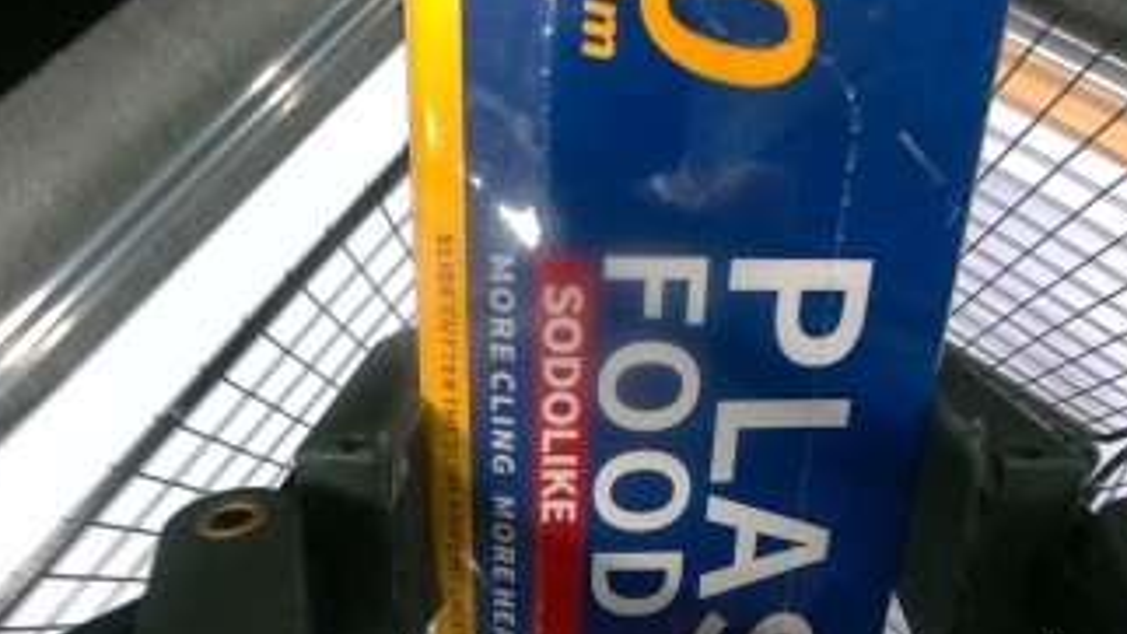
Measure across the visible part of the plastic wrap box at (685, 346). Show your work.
Real size: about 4.1 cm
Opposite edges: (470, 346), (939, 346)
Size in the image = 939 - 470 = 469 px
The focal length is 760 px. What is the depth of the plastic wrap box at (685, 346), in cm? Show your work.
Depth = focal length * real size / size in the image = 760 * 4.1 / 469 = 6.6 cm
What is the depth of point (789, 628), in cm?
7.4
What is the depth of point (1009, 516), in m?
0.063
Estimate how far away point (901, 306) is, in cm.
6.6
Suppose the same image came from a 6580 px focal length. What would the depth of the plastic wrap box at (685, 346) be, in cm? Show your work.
Depth = focal length * real size / size in the image = 6580 * 4.1 / 469 = 57.5 cm
